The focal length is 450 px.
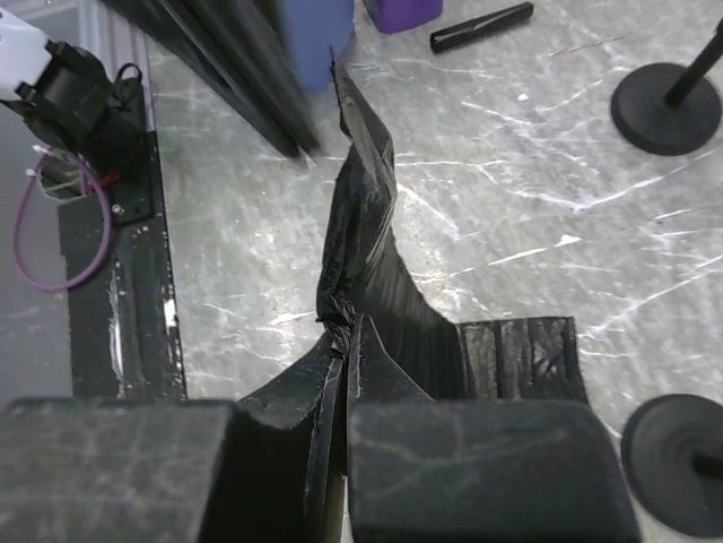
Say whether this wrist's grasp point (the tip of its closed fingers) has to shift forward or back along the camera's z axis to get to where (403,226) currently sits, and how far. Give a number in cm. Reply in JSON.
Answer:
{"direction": "forward", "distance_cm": 32.8}

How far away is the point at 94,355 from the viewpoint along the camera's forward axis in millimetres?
468

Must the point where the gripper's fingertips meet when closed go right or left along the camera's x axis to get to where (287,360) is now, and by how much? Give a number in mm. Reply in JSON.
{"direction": "left", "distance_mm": 78}

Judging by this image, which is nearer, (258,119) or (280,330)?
(258,119)

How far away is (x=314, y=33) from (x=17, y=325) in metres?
0.454

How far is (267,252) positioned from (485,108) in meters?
0.297

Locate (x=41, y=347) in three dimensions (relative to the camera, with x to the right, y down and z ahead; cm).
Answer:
(-35.7, 8.5, 47.7)

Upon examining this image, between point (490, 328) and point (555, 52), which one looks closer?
point (490, 328)

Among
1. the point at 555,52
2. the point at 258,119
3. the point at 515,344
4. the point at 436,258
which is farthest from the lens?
the point at 555,52

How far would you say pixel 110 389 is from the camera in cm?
45.6

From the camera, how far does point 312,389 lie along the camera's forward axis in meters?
0.084

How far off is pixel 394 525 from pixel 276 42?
12.9 cm

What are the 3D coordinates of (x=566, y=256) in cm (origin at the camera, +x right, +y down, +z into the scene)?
(20.1, -1.3, 45.1)

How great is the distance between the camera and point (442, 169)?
0.492m

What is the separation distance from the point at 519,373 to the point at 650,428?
4.62 inches

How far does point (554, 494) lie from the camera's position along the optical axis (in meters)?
0.030

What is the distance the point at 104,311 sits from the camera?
1.579 feet

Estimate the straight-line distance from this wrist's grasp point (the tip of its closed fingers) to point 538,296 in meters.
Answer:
0.341

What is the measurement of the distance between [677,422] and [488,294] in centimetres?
19.5

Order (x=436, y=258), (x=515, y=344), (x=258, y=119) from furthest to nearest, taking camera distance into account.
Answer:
(x=436, y=258) > (x=515, y=344) > (x=258, y=119)

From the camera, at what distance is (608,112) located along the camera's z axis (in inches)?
19.40

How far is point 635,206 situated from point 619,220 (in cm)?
2.3

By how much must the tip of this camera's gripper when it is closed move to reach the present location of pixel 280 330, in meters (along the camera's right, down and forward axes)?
(-0.087, 0.045, 0.310)

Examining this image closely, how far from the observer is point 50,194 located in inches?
20.90

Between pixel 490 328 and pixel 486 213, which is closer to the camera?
pixel 490 328

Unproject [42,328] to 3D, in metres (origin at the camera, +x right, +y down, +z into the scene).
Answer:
(-0.361, 0.065, 0.484)

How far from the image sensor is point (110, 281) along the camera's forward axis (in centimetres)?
49.1
